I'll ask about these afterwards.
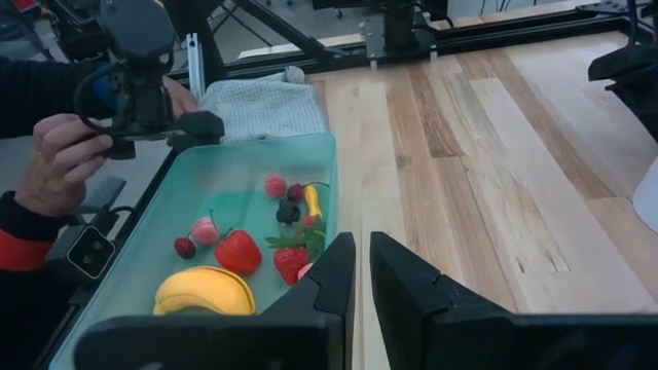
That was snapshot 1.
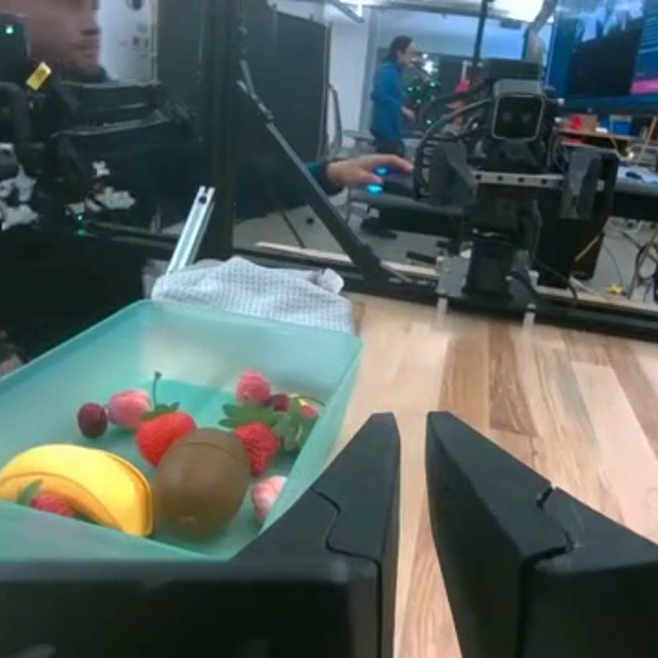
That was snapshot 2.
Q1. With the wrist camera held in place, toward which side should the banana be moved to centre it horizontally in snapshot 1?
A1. right

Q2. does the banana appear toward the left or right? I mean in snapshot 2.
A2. left

